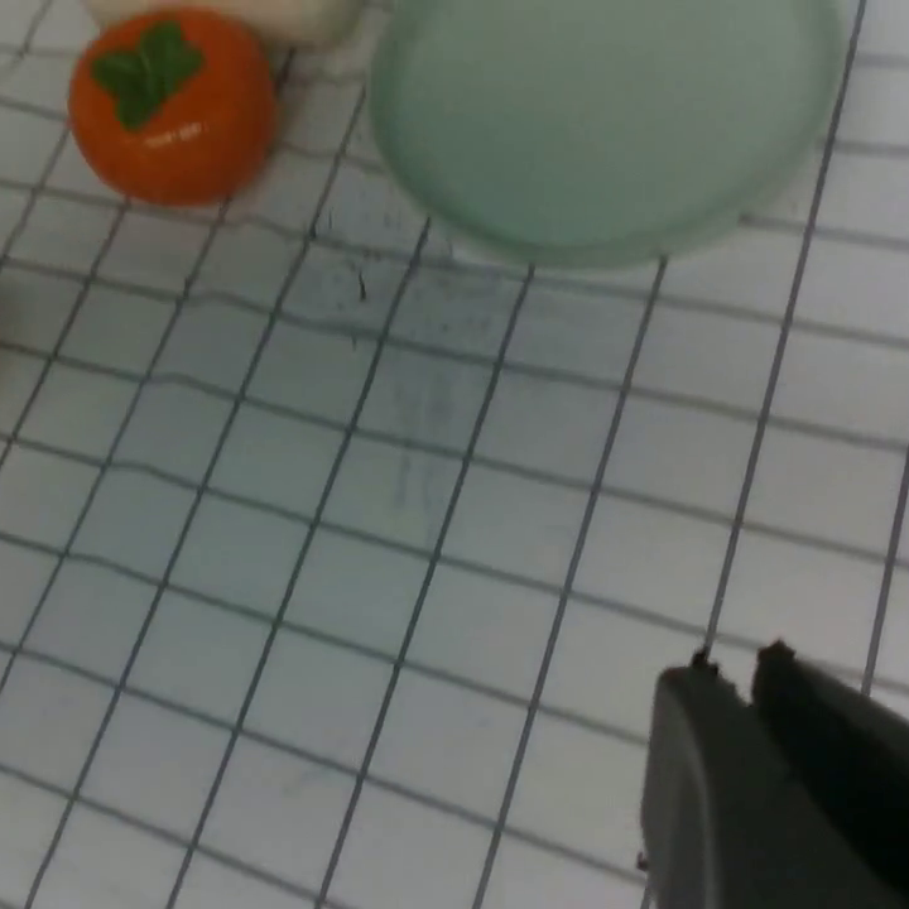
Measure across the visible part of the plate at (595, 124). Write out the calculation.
True size ≈ 17.5 cm
Edge pixels: (373, 133), (823, 133)
Size in the image = 823 - 373 = 450 px
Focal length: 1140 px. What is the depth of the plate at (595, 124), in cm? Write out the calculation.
Distance = focal length · true size / size in the image = 1140 · 17.5 / 450 = 44.3 cm
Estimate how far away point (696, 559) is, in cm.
39.2
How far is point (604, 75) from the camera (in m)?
0.481
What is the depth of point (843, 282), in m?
0.419
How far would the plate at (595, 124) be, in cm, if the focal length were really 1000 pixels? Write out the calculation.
Distance = focal length · true size / size in the image = 1000 · 17.5 / 450 = 38.9 cm
